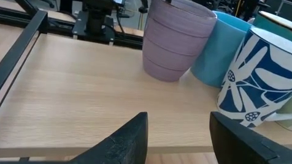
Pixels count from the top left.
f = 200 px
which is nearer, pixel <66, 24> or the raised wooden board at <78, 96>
raised wooden board at <78, 96>

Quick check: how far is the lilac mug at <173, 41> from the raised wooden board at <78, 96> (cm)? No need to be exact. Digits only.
13

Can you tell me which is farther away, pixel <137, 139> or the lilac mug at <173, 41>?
lilac mug at <173, 41>

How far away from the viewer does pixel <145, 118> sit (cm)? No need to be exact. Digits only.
10

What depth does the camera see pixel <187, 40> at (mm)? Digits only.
239

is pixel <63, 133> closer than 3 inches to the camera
no

